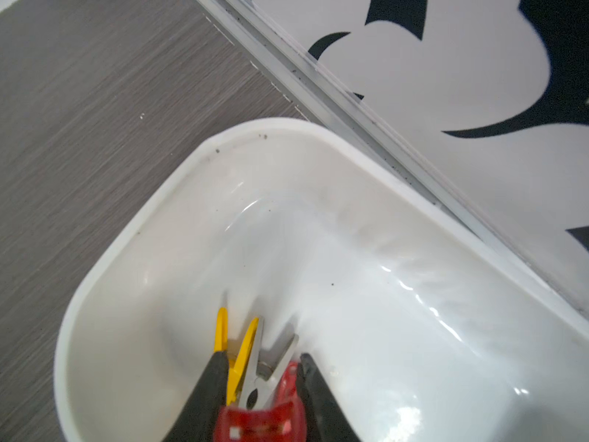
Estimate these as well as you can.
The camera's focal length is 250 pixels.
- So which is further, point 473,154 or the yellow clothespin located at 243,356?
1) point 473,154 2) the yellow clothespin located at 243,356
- 1)
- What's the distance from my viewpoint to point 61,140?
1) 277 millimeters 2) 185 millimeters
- 2)
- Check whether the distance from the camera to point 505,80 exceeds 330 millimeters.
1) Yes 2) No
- 2)
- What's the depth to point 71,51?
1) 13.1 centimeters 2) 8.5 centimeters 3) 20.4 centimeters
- 3)
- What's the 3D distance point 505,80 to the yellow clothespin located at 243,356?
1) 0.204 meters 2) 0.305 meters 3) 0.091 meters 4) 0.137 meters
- 1)
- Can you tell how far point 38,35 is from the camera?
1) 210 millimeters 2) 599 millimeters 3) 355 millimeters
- 1)
